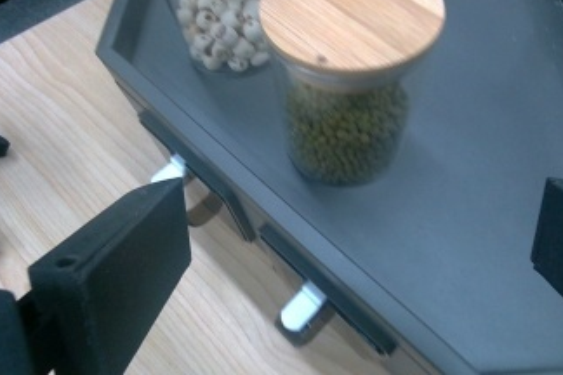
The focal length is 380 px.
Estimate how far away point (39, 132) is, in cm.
34.9
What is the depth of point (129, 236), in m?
0.070
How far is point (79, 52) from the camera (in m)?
0.401
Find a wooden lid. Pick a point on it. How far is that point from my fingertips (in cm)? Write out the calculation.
Where the fingertips would meet: at (357, 188), depth ≈ 11.2 cm
Wooden lid: at (351, 14), depth ≈ 12.9 cm
Ahead = object depth - fingertip depth = 12.9 - 11.2 = 1.7 cm
Right of the fingertips ≈ -0.1 cm
Down from the fingertips ≈ -5.8 cm
Straight-line distance = √(ahead² + right² + down²) = √(1.7² + (-0.1)² + (-5.8)²) = 6.0 cm
